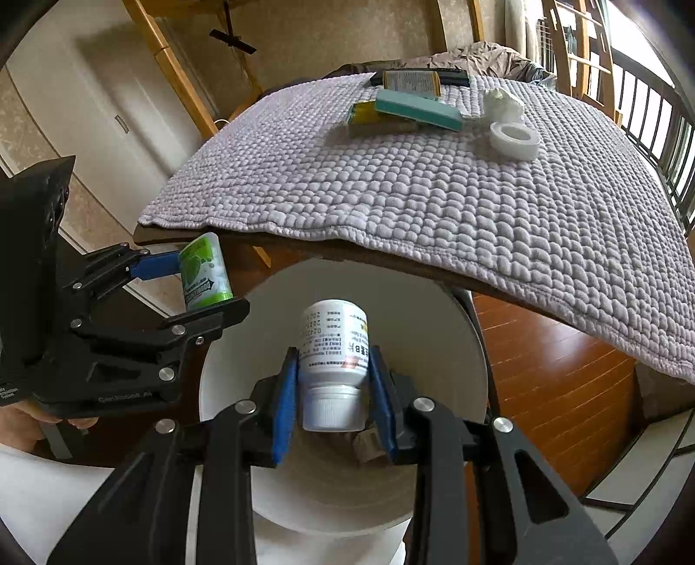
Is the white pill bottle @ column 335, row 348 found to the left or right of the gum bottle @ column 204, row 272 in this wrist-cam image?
Right
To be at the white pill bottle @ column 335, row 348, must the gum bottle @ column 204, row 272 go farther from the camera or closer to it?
Closer
